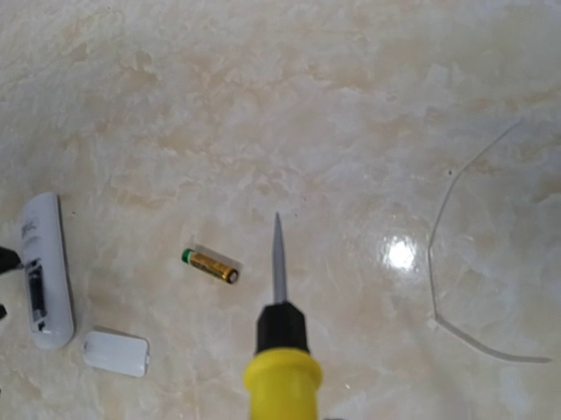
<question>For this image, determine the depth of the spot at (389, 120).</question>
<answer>Around 27 centimeters.</answer>
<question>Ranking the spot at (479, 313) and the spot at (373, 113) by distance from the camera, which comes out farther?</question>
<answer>The spot at (373, 113).</answer>
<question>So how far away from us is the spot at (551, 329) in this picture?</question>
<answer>Around 20 centimeters.</answer>
